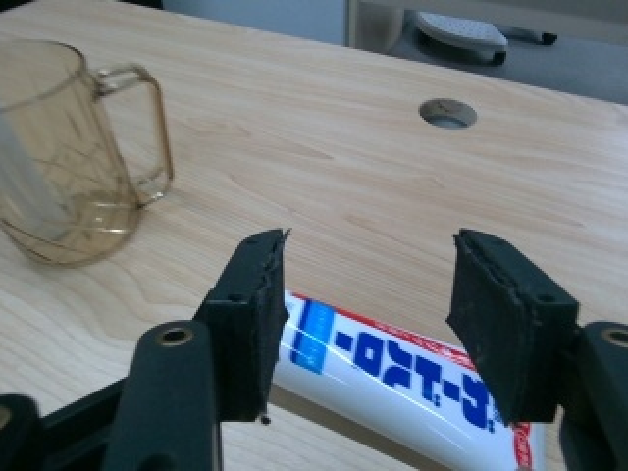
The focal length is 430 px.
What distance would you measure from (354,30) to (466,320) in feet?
4.91

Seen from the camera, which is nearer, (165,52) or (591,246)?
(591,246)

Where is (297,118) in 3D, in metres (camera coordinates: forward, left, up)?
(0.361, 0.014, 0.099)

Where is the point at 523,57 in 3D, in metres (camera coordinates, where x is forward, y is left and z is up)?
(1.770, -0.892, 0.758)

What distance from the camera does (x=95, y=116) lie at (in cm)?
21.8

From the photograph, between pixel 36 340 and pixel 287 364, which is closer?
pixel 287 364

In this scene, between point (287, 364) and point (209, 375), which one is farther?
point (287, 364)

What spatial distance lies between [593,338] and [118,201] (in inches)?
9.85

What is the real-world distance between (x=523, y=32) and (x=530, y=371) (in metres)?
2.30

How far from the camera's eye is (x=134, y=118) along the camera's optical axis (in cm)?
36.5

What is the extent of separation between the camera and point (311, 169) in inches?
12.31

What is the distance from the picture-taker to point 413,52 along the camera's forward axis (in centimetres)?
181.2

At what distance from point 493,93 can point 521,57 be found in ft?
5.50

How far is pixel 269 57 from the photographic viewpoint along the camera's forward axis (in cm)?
44.2

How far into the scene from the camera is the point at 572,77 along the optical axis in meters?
1.66

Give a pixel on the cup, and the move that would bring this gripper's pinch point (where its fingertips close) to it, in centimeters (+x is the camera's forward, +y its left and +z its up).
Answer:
[65, 148], offset (9.7, 13.3, 4.9)

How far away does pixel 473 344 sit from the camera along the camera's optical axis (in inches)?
3.52

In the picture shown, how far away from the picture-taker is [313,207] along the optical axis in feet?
0.94

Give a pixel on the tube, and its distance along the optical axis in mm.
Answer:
(389,369), 174 mm
